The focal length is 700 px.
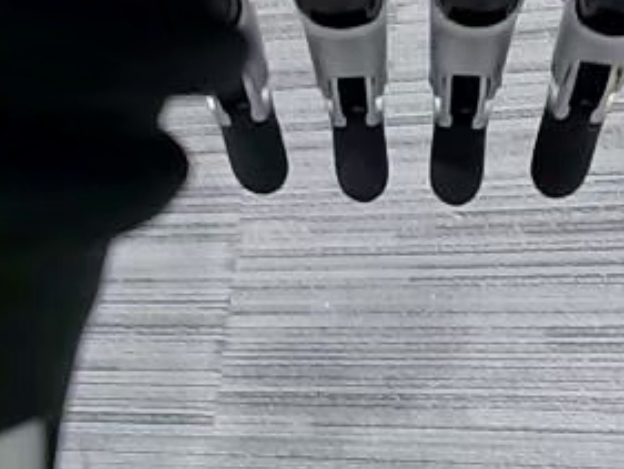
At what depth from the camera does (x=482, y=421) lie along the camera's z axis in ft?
1.741

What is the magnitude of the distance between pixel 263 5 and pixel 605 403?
19.42 inches

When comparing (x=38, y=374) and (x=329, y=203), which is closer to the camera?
(x=38, y=374)

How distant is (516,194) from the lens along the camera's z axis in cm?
58.9

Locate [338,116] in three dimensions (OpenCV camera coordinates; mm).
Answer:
(7, -28, 175)

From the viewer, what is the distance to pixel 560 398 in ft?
1.699

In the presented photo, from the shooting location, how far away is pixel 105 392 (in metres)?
0.643

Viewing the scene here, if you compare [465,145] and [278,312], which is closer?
[465,145]

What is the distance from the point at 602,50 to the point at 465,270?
0.455m

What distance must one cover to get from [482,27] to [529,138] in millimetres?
482

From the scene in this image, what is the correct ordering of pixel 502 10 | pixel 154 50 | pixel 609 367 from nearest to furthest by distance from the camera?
1. pixel 154 50
2. pixel 502 10
3. pixel 609 367

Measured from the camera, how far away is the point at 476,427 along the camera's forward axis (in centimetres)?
53.0

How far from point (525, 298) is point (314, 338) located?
18.1 centimetres

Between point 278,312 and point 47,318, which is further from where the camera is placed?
point 278,312

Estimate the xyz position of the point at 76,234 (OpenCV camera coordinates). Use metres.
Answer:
(-0.020, 0.000, 0.065)

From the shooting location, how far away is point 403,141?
2.087 ft

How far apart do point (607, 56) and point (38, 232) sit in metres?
0.114

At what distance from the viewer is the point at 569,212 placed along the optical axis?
1.867 feet

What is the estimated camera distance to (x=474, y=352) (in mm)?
552

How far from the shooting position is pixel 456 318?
1.859ft

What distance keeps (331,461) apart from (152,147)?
527mm

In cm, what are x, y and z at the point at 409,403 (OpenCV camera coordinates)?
(7.9, 13.7, 55.3)

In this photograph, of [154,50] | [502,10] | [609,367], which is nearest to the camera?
[154,50]
